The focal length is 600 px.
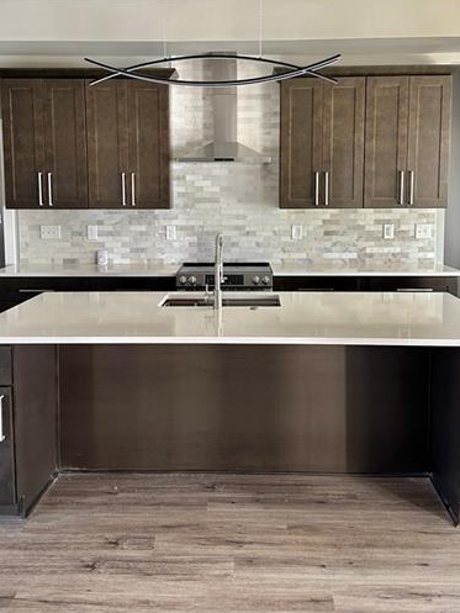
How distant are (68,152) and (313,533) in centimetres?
349

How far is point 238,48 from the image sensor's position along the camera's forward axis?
15.1ft

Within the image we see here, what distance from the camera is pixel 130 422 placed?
3230mm

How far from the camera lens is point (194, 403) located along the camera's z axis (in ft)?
10.5

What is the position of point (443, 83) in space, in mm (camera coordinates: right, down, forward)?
(1727, -1808, 4687)

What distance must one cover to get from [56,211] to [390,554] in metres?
3.90

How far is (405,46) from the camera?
179 inches

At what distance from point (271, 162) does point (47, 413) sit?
2979 millimetres

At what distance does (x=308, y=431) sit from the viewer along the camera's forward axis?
3.21 m

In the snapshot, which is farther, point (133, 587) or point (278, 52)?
point (278, 52)

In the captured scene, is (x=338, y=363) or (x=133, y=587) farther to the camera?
(x=338, y=363)

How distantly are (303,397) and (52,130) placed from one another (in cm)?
310

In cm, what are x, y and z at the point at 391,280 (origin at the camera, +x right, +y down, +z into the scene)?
(128, -21, 476)

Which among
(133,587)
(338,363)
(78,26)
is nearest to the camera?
(133,587)

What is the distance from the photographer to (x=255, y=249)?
5.29 metres

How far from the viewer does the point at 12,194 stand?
4869 millimetres

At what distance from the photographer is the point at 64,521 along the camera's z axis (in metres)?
2.87

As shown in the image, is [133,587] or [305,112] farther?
[305,112]

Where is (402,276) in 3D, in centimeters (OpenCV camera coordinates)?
(137, -24, 474)

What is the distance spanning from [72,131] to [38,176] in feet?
1.53

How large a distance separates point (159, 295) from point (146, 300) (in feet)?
0.51

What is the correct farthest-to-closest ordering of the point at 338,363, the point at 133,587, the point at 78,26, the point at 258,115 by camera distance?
the point at 258,115
the point at 78,26
the point at 338,363
the point at 133,587

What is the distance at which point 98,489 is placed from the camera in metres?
3.16
